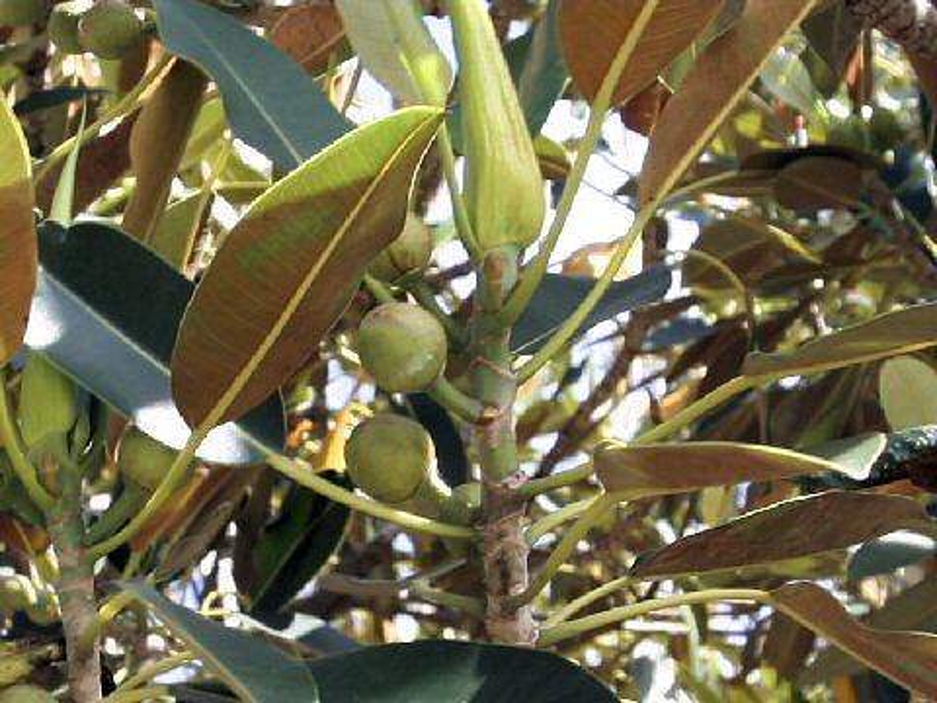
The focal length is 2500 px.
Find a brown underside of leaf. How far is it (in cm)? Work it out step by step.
Location: (785, 532)
Edge pixels: (633, 571), (918, 504)
Apparent size = √((918 − 633)² + (571 − 504)²) = 293 px
True size ≈ 7.3 cm
Distance from the camera = focal length × true size ÷ apparent size = 2500 × 7.3 ÷ 293 = 62.3 cm
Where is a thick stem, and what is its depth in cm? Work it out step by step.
Location: (498, 461)
Edge pixels: (490, 254), (510, 641)
Apparent size = √((510 − 490)² + (641 − 254)²) = 388 px
True size ≈ 9.8 cm
Distance from the camera = focal length × true size ÷ apparent size = 2500 × 9.8 ÷ 388 = 63.1 cm
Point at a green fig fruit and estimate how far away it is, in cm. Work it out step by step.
Location: (401, 346)
Edge pixels: (371, 311), (432, 383)
Apparent size = √((432 − 371)² + (383 − 311)²) = 94 px
True size ≈ 2.3 cm
Distance from the camera = focal length × true size ÷ apparent size = 2500 × 2.3 ÷ 94 = 61.2 cm
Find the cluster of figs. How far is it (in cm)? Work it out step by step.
Location: (405, 368)
Edge pixels: (408, 219), (412, 508)
Apparent size = √((412 − 408)² + (508 − 219)²) = 289 px
True size ≈ 7.2 cm
Distance from the camera = focal length × true size ÷ apparent size = 2500 × 7.2 ÷ 289 = 62.3 cm
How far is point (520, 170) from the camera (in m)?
0.602
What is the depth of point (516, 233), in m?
0.613
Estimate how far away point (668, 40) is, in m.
0.636
